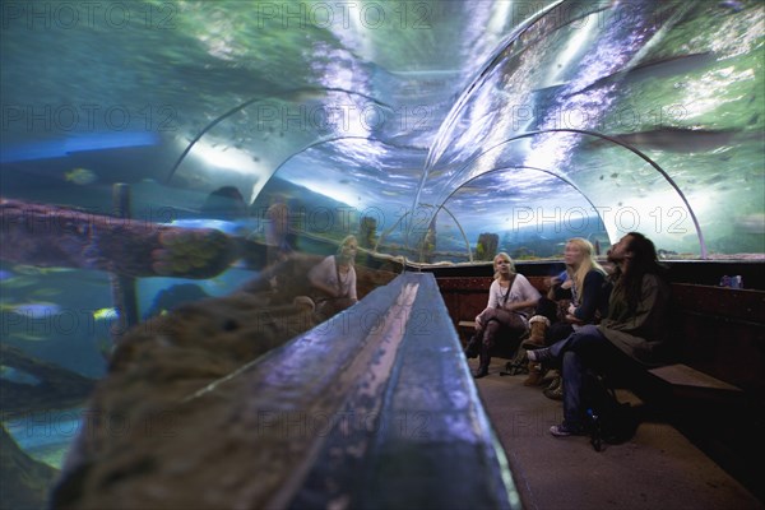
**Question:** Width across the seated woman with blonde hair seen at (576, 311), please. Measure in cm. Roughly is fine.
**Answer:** 49 cm

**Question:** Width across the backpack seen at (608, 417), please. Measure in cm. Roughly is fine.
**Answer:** 29 cm

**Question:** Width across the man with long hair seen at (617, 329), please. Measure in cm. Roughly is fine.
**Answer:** 42 cm

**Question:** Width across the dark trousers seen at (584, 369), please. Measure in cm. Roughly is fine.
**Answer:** 46 cm

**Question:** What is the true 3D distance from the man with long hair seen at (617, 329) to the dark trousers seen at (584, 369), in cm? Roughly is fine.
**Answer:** 32 cm

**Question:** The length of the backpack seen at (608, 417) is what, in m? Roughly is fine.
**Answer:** 0.43 m

